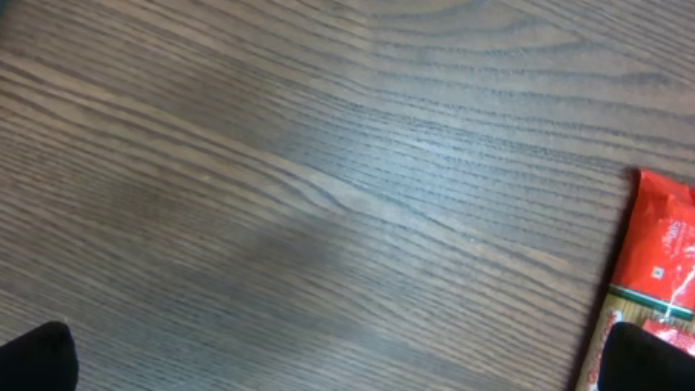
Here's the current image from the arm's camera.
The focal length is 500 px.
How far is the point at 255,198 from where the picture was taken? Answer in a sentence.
Judging by eye, the point at 255,198 is 261 millimetres from the camera.
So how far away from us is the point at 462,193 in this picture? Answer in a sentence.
Judging by eye, the point at 462,193 is 273 millimetres from the camera.
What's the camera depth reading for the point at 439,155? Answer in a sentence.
The camera sees the point at 439,155 at a depth of 271 millimetres.
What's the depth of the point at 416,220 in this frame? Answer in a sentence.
Seen from the camera, the point at 416,220 lies at a depth of 270 millimetres.
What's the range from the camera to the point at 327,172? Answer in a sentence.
The depth at the point at 327,172 is 264 millimetres.
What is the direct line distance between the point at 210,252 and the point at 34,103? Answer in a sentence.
From the point at 210,252 to the point at 34,103 it is 118 millimetres.
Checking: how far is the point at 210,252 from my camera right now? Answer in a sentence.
The depth of the point at 210,252 is 260 millimetres.
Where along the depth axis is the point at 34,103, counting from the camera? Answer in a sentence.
From the lens, the point at 34,103 is about 247 millimetres away.
